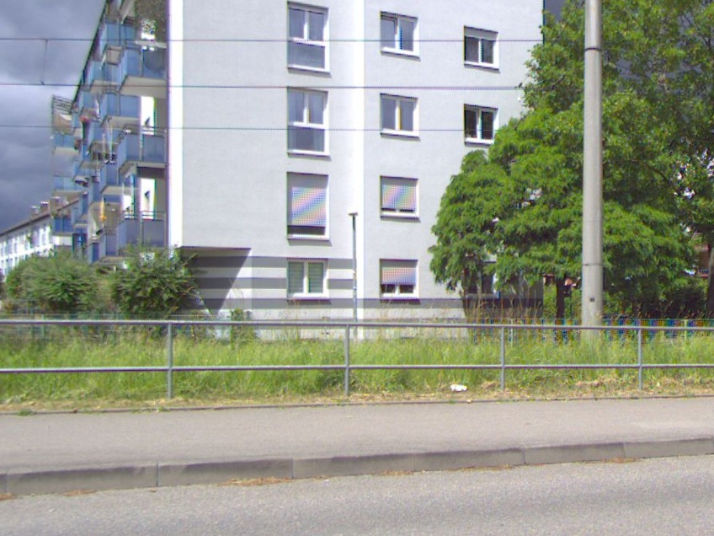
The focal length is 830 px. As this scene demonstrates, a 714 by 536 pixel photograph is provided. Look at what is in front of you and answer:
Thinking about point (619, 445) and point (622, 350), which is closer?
point (619, 445)

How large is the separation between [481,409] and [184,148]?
64.2ft

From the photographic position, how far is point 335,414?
8479 mm

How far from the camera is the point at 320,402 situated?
925 cm

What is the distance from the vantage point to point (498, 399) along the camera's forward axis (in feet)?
31.3

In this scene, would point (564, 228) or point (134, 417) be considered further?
point (564, 228)

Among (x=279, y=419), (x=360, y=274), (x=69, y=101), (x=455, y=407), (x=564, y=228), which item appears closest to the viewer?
(x=279, y=419)

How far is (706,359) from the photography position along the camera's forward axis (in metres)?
11.0

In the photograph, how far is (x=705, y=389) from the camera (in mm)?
10597

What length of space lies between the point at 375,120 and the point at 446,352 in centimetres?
1813

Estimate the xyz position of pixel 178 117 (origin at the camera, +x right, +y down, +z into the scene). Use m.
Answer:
(-5.40, -4.44, 26.64)

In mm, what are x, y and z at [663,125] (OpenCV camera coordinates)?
(9424, -4214, 24654)

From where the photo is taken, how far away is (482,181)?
24.8 metres

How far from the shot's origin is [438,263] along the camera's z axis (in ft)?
86.0

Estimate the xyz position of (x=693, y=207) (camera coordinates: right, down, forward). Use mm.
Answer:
(9897, -1733, 23427)

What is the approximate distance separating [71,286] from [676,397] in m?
22.0

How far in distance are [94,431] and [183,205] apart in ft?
64.0

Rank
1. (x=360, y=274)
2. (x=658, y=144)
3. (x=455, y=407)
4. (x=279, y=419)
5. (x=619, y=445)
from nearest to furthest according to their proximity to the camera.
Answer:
(x=619, y=445), (x=279, y=419), (x=455, y=407), (x=658, y=144), (x=360, y=274)

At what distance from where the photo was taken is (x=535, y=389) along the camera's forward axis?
33.9 feet

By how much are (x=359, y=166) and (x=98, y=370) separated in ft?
61.6

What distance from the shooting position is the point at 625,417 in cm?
822

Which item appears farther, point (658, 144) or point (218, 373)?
point (658, 144)

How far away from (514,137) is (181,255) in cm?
1125
